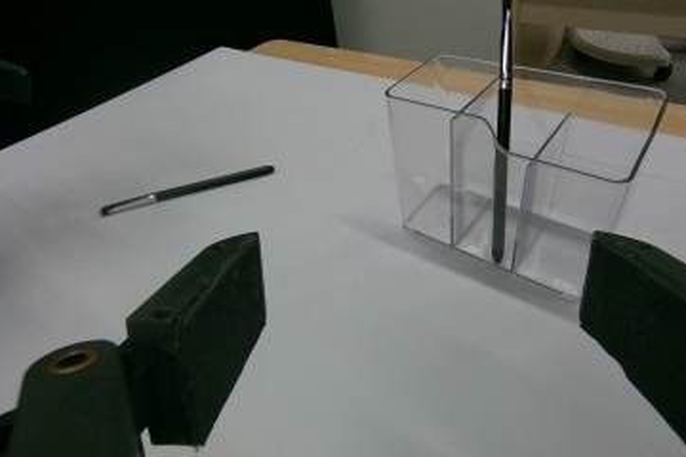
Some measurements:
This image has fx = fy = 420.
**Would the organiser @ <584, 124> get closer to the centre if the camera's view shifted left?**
no

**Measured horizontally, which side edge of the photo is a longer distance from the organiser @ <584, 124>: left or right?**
left

